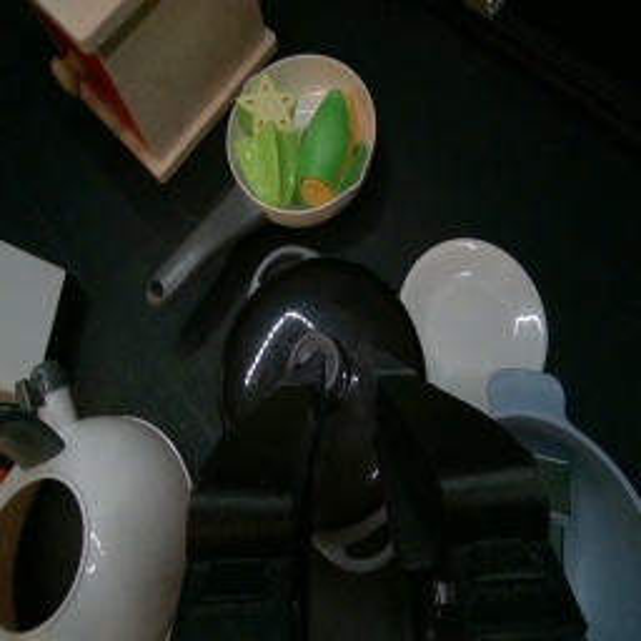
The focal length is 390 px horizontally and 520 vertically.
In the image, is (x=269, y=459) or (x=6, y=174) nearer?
(x=269, y=459)

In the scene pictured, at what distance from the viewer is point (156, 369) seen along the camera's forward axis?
282 millimetres

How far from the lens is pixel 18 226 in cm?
33.8

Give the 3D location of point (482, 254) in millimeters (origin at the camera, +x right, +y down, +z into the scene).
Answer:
(113, -34, 277)

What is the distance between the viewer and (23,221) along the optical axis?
33.9cm

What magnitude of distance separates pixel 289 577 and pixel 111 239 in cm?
31.3

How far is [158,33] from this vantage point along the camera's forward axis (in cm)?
27.7

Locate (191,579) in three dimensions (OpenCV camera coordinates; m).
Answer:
(-0.024, 0.035, 0.071)

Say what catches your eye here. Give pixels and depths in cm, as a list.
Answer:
- white plate (469, 306): 27.0 cm

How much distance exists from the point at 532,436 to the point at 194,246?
228mm

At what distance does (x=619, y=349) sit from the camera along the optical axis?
251mm

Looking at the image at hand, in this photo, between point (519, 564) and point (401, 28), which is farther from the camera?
point (401, 28)

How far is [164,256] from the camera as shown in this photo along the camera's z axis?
0.311 metres

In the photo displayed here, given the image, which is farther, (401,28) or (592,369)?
(401,28)

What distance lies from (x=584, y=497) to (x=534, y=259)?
0.123 meters

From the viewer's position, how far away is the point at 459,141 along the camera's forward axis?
1.030 ft

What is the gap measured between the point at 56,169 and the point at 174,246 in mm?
143

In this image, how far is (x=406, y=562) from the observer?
102mm
